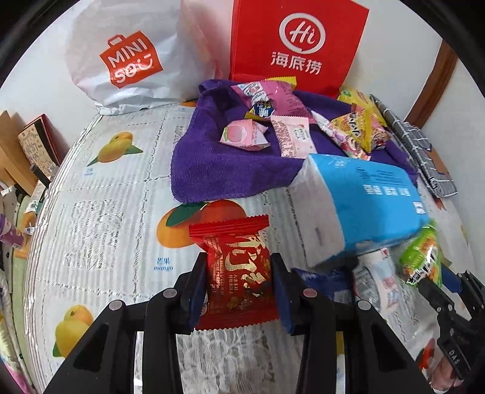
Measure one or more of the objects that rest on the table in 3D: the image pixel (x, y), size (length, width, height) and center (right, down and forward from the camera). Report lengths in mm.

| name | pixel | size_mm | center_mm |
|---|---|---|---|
| blue tissue pack | [342, 205] | [137, 84, 60] | [121, 13, 153] |

